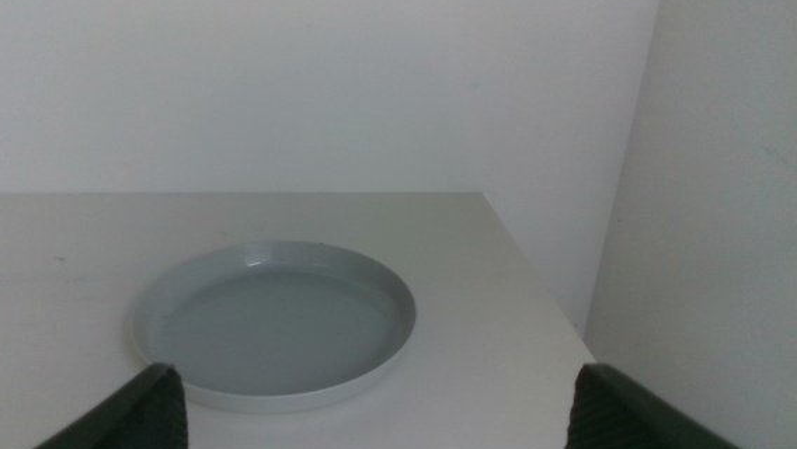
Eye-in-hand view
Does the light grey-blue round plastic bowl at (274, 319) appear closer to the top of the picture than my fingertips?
yes
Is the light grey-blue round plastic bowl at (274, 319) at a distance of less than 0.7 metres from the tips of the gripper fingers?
yes
